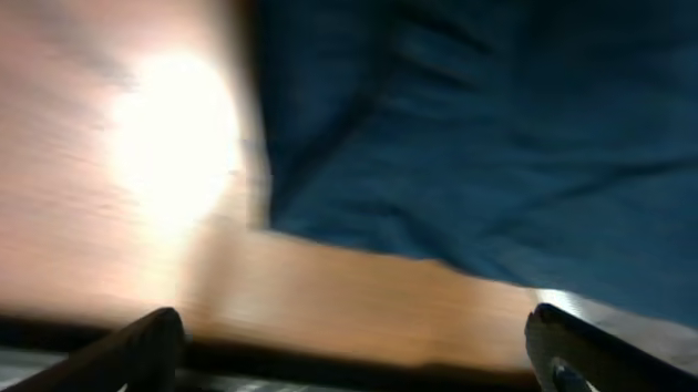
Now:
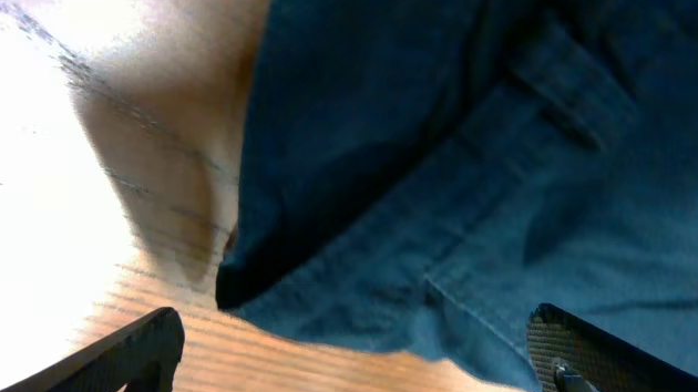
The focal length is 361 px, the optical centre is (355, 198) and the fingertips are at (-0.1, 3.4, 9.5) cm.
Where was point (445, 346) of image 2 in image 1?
[423, 246]
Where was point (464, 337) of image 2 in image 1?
[436, 238]
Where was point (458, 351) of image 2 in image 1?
[435, 250]
